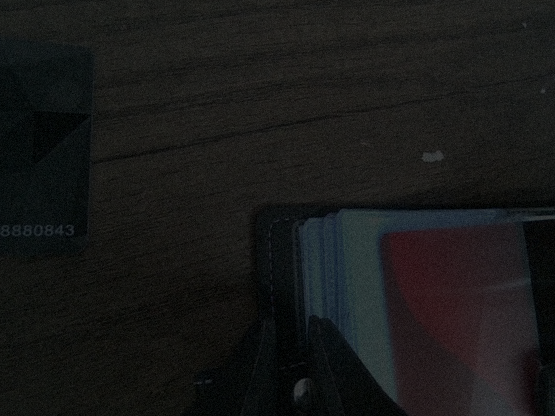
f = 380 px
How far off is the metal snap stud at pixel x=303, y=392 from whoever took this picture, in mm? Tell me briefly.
About 96 mm from the camera.
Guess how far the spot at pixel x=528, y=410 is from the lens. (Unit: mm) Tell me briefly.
The depth is 103 mm.
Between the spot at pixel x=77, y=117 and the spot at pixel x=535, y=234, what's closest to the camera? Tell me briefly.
Pretty sure it's the spot at pixel x=77, y=117.
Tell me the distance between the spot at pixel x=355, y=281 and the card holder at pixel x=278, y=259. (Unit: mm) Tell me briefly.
Roughly 22 mm.
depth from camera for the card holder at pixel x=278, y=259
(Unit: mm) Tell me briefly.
That's 103 mm.
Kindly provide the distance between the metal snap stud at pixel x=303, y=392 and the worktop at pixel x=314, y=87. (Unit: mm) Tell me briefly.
~87 mm
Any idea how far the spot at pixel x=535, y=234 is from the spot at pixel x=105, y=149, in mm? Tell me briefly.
Close to 132 mm.
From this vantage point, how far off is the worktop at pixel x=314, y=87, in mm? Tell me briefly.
Its depth is about 116 mm.
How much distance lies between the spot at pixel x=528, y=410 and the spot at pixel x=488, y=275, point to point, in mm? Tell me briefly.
Around 38 mm.
